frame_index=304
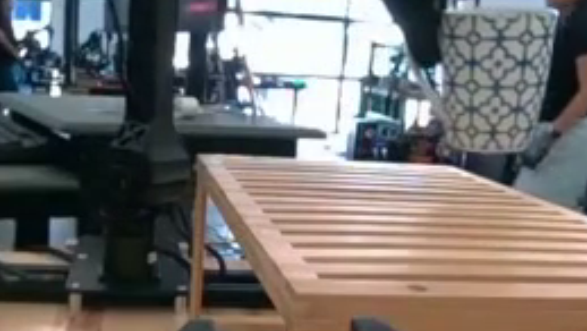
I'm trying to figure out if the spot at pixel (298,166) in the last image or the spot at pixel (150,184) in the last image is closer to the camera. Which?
the spot at pixel (298,166) in the last image
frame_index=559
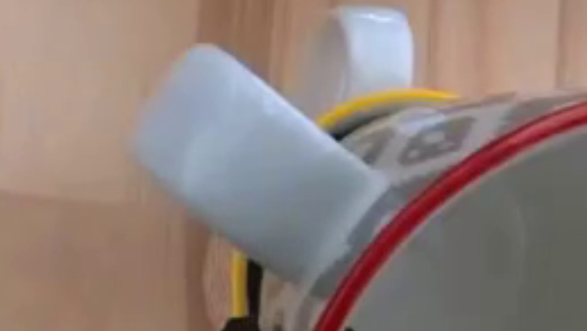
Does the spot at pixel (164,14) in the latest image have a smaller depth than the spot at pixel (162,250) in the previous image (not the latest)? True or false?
true
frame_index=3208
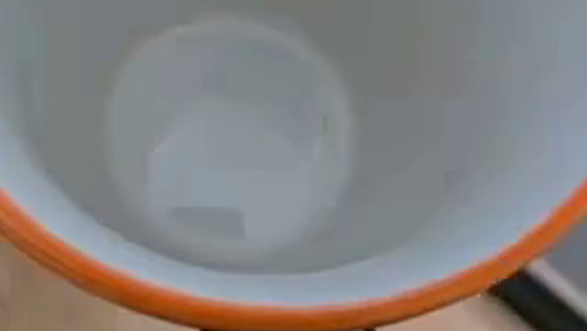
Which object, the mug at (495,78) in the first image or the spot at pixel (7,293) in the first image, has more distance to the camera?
the spot at pixel (7,293) in the first image
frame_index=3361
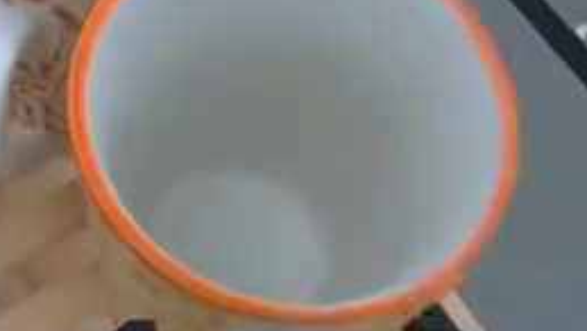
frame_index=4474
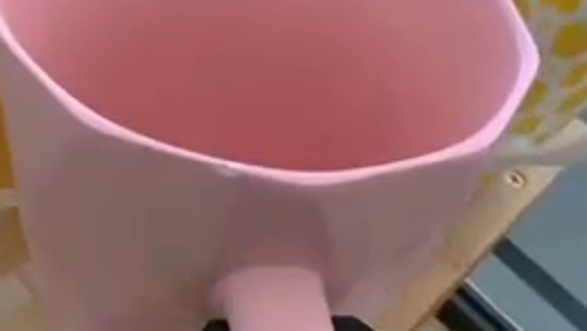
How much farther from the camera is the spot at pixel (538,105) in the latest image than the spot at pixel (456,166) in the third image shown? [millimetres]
100mm
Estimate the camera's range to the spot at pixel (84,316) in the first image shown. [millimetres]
around 681mm
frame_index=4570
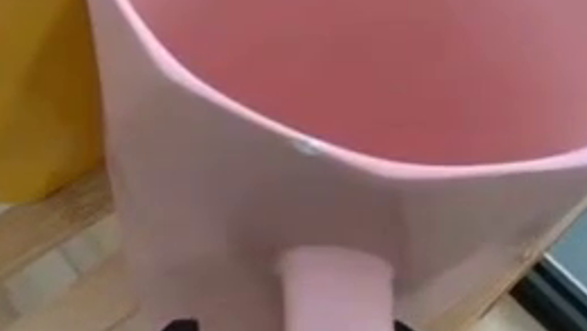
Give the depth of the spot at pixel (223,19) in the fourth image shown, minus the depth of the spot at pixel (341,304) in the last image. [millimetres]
58mm
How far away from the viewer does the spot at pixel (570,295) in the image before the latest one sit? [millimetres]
around 1605mm
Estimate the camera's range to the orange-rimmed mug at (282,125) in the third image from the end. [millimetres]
around 163mm
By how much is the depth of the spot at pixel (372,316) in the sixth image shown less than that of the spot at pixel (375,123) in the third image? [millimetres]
42mm
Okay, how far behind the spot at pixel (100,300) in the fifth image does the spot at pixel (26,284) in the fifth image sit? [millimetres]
around 68mm
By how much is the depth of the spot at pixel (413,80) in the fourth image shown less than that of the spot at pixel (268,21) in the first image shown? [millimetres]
4347mm
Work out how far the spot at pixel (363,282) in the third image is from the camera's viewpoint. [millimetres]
around 73mm
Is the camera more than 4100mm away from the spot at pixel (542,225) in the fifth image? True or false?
false
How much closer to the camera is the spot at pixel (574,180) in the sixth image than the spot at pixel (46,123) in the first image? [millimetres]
968mm
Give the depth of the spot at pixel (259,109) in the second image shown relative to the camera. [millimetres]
around 79mm
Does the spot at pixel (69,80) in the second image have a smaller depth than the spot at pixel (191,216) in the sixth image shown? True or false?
false
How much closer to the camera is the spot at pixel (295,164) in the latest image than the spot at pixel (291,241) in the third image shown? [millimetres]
47mm
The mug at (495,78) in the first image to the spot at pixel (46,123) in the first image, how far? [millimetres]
around 691mm
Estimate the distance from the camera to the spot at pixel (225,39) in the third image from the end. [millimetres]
around 148mm
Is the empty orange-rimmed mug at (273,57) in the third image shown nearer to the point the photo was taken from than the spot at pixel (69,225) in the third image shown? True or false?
false
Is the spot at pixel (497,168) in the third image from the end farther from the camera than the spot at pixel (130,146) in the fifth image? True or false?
true
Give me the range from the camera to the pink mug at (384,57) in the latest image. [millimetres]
around 152mm
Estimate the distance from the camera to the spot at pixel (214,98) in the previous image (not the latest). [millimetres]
around 169mm
